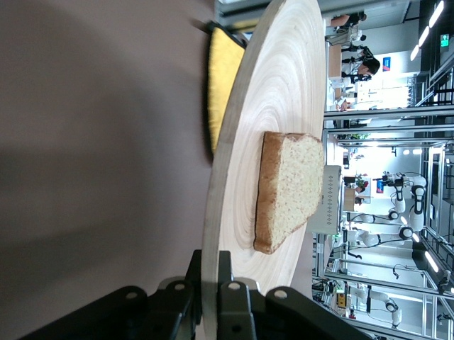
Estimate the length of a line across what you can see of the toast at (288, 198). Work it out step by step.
Physical size ≈ 9.9 cm
Endpoints: (284, 240), (295, 133)
Size in pixels = sqrt((295 - 284)^2 + (240 - 133)^2) = 108 px
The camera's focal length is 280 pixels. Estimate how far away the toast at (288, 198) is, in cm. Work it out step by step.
Depth = focal length * physical size / size in pixels = 280 * 9.9 / 108 = 25.7 cm
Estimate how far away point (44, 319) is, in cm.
22.2
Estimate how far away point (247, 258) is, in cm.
22.7
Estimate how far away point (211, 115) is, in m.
0.438
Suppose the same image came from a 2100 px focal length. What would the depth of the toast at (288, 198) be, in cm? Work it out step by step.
Depth = focal length * physical size / size in pixels = 2100 * 9.9 / 108 = 192.5 cm
